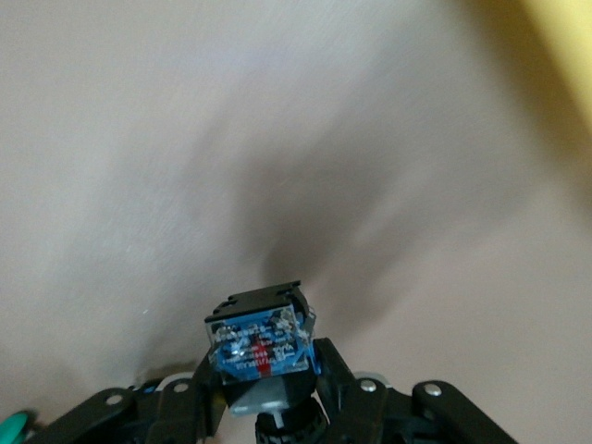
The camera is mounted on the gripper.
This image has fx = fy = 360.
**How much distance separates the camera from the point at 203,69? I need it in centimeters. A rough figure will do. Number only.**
15

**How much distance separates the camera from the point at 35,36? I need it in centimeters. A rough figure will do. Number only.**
15

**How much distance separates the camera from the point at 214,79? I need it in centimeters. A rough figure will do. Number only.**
15

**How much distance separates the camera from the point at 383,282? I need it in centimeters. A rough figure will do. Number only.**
18

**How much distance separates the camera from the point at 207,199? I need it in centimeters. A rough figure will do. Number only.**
17

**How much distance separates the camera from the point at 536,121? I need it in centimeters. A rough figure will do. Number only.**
15

